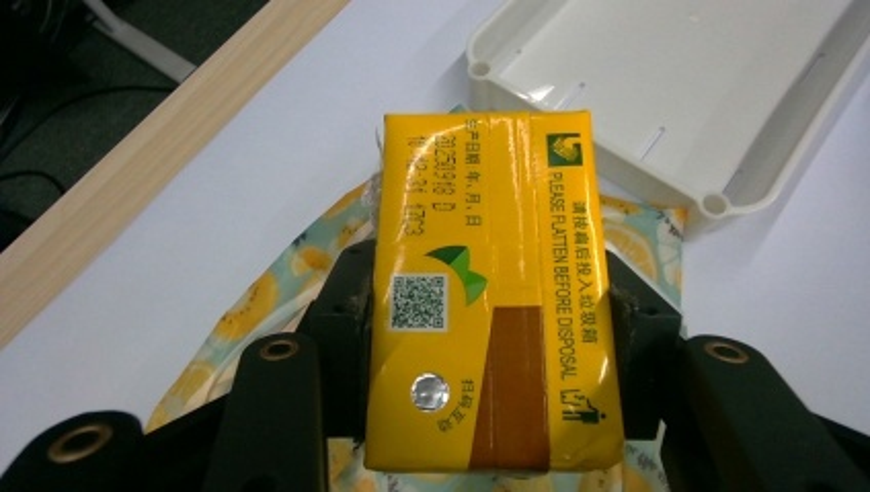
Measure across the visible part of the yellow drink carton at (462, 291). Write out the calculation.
Actual size ≈ 4.2 cm
Opposite edges: (373, 293), (607, 290)
Size in pixels = √((607 − 373)² + (293 − 290)²) = 234 px
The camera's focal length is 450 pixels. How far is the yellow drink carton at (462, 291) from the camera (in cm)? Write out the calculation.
Depth = focal length × actual size / size in pixels = 450 × 4.2 / 234 = 8.1 cm
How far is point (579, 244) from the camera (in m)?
0.082
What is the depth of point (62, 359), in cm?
28.4
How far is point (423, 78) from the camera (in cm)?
33.6
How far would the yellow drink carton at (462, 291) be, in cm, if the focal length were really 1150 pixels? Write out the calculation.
Depth = focal length × actual size / size in pixels = 1150 × 4.2 / 234 = 20.6 cm
